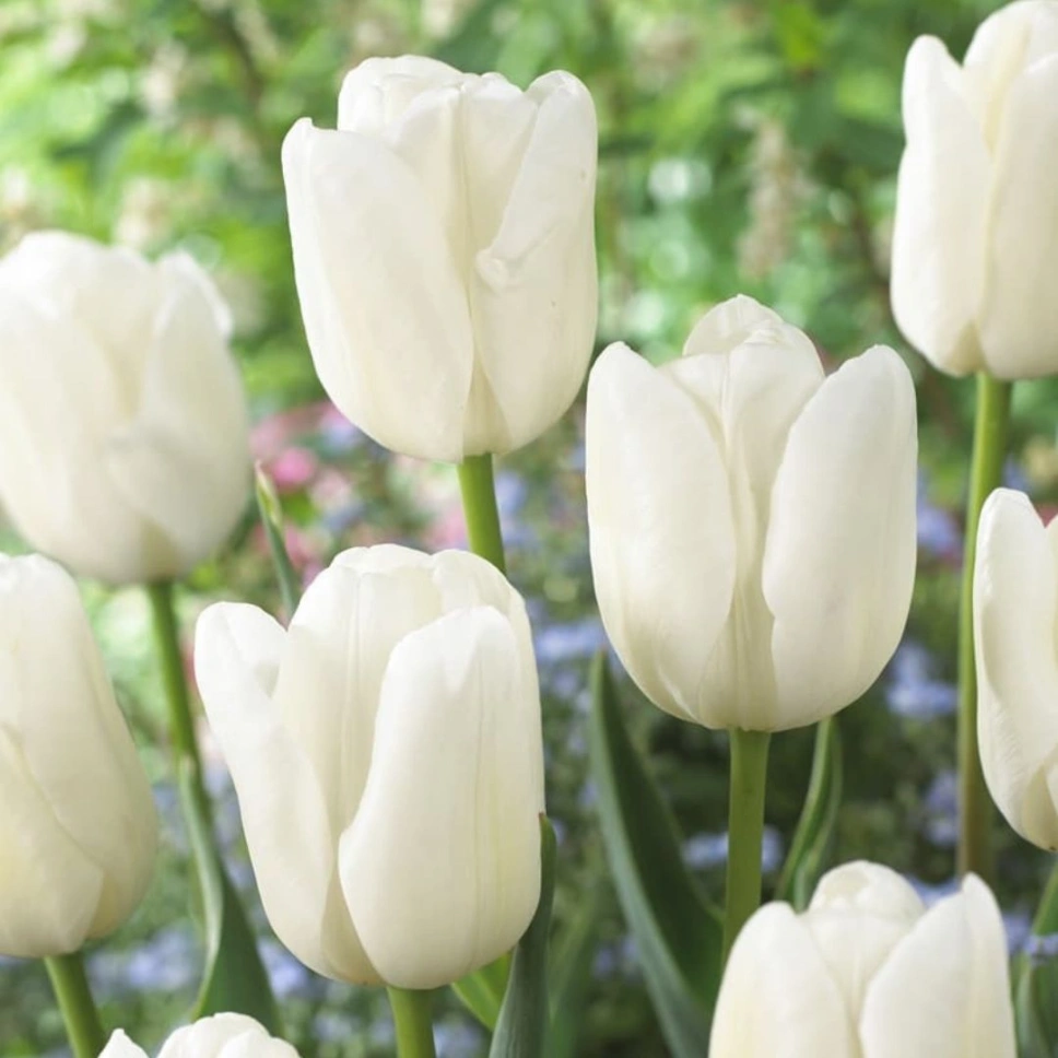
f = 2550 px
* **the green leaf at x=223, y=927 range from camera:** 479 millimetres
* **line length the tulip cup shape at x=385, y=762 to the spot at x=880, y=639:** 85 millimetres
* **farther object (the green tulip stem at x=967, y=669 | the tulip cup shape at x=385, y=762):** the green tulip stem
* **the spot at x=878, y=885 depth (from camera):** 371 millimetres
